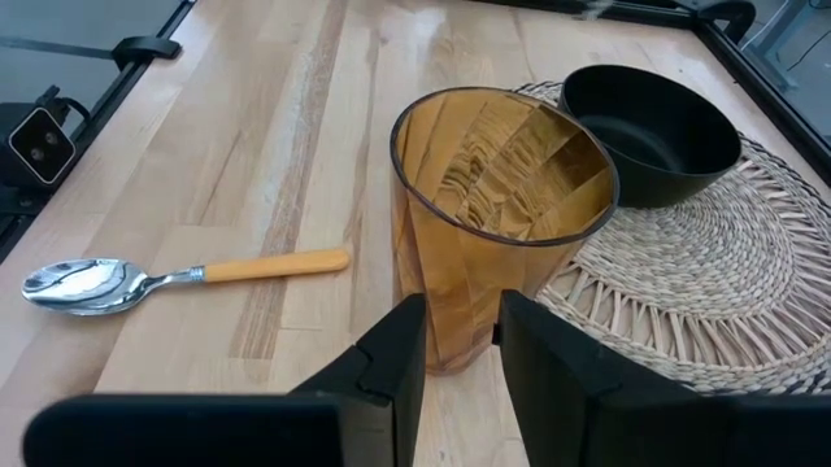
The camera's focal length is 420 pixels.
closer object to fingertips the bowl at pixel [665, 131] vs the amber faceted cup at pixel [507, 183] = amber faceted cup
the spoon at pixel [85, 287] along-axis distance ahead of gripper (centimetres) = 12.4
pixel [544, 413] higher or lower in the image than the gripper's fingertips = lower
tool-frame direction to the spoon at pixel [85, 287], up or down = down
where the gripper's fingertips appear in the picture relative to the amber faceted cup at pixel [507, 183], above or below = below
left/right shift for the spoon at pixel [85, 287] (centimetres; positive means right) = -20.9
